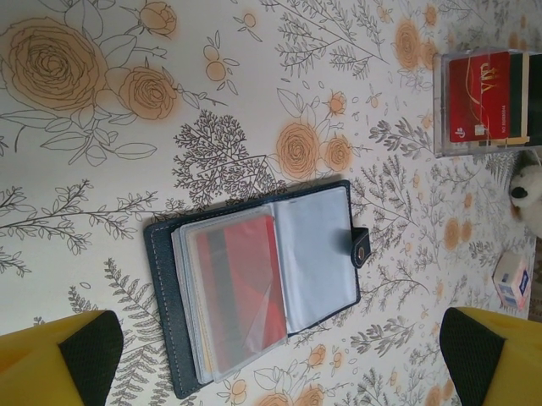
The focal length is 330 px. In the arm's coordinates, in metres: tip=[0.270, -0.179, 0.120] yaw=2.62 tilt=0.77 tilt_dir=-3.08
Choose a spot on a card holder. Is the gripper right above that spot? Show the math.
Card holder: pixel (352, 241)
Where the gripper would land: (156, 262)
Error right in the picture ≈ 0.149 m
Error up in the picture ≈ -0.005 m, ignoring height (the point only appears above the landing spot because of the viewpoint)
Picture right, in the arm's axes = (cos(yaw), sin(yaw)) = (cos(2.62), sin(2.62)) = (-0.867, 0.498)
Picture up, in the arm's axes = (-sin(yaw), cos(yaw)) = (-0.498, -0.867)
Move = error right · picture right + error up · picture up = 0.149 · (-0.867, 0.498) + (-0.005) · (-0.498, -0.867) = (-0.127, 0.079) m
Goal = tip + move = (0.270, -0.179) + (-0.127, 0.079) = (0.143, -0.100) m
Distance to move = √((-0.127)² + 0.079²) = 0.150 m
Lined up (within 0.02 m)? 0.150 ≥ 0.02, so no
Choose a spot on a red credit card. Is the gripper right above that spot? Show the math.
Red credit card: pixel (480, 76)
Where the gripper would land: (156, 262)
Error right in the picture ≈ 0.322 m
Error up in the picture ≈ 0.147 m
Picture right, in the arm's axes = (cos(yaw), sin(yaw)) = (cos(2.62), sin(2.62)) = (-0.867, 0.498)
Picture up, in the arm's axes = (-sin(yaw), cos(yaw)) = (-0.498, -0.867)
Move = error right · picture right + error up · picture up = 0.322 · (-0.867, 0.498) + 0.147 · (-0.498, -0.867) = (-0.352, 0.033) m
Goal = tip + move = (0.270, -0.179) + (-0.352, 0.033) = (-0.082, -0.146) m
Distance to move = √((-0.352)² + 0.033²) = 0.354 m
Lined up (within 0.02 m)? 0.354 ≥ 0.02, so no
